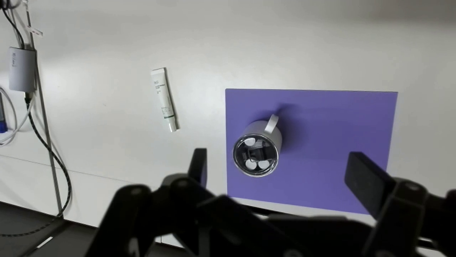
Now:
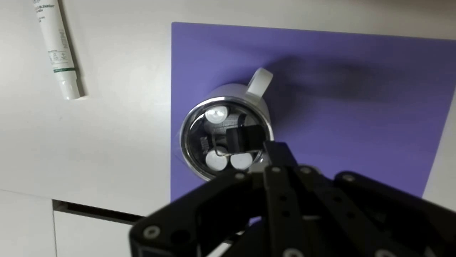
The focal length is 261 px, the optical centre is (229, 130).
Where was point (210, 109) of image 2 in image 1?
[246, 139]
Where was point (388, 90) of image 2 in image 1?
[352, 121]
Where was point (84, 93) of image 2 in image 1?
[178, 127]
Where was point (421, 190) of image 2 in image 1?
hidden
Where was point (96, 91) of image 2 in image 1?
[185, 126]
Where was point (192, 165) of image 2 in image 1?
[238, 167]
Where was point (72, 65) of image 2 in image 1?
[172, 113]
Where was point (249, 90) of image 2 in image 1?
[265, 129]
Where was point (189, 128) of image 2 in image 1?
[236, 149]
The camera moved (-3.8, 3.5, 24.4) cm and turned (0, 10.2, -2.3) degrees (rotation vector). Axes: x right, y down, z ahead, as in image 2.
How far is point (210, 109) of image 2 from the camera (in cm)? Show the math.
Match in image 1: (246, 139)
Lens distortion: small
Corrected for the turn = (246, 139) rotated by (0, -10.2, 2.3) degrees = (199, 139)
Disparity in y = 139 - 109 = 30 px
Pixels from centre = 139 - 130 = 9 px
Depth = (focal length * move down - pixels from centre * move ahead) / disparity = (261 * 3.5 - 9 * 24.4) / 30 = (913.5 - 219.6) / 30 = 693.9 / 30 = 23.1 cm
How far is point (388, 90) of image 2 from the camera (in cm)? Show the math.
Match in image 1: (352, 121)
Lens distortion: small
Corrected for the turn = (352, 121) rotated by (0, -10.2, 2.3) degrees = (299, 125)
Disparity in x = 299 - 388 = -89 px
Pixels from centre = 299 - 229 = 70 px
Depth = (focal length * move right - pixels from centre * move ahead) / disparity = (261 * (-3.8) - 70 * 24.4) / (-89) = (-991.8 - 1708) / (-89) = -2699.8 / (-89) = 30.3 cm
